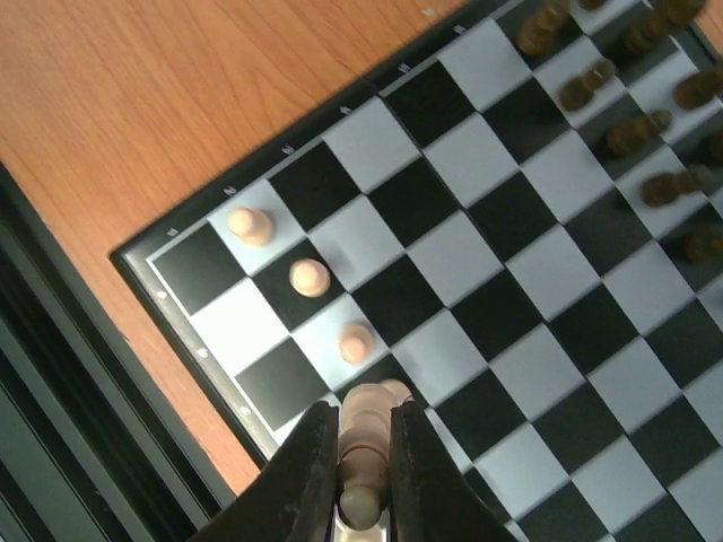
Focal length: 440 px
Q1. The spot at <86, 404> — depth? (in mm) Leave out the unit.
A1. 225

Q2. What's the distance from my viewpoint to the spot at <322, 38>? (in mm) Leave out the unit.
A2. 217

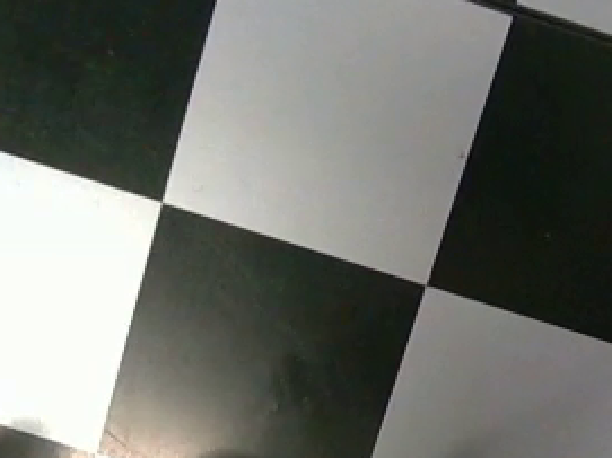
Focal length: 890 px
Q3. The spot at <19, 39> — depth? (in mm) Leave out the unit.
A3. 106

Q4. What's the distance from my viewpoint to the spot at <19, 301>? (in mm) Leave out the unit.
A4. 109

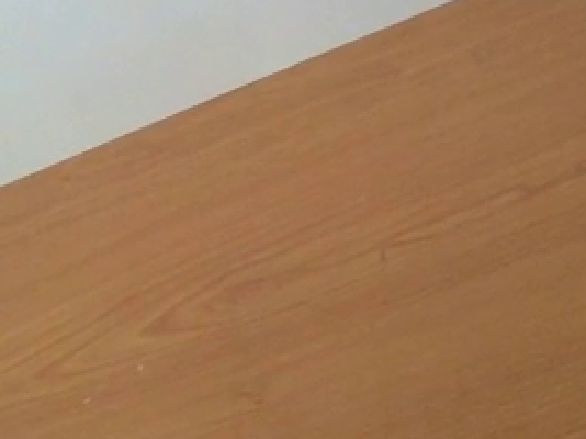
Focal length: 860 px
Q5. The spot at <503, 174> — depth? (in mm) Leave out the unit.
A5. 502

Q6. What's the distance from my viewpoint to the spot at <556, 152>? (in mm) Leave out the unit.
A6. 502

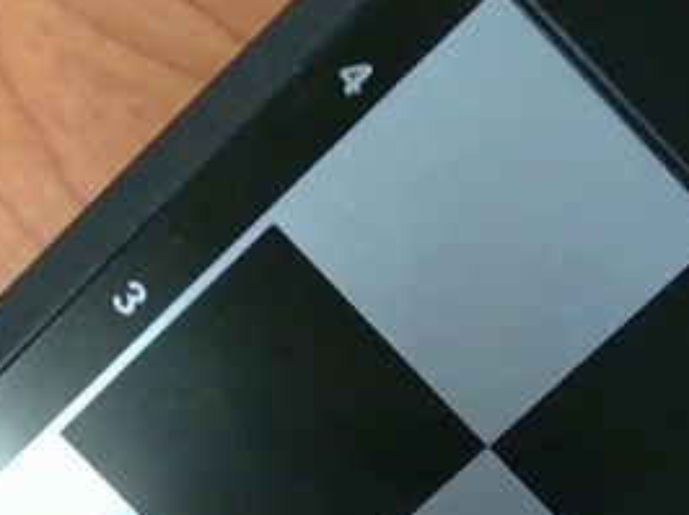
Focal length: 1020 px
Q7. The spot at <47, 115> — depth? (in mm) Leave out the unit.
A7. 120

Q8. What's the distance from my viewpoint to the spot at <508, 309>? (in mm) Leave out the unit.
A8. 103

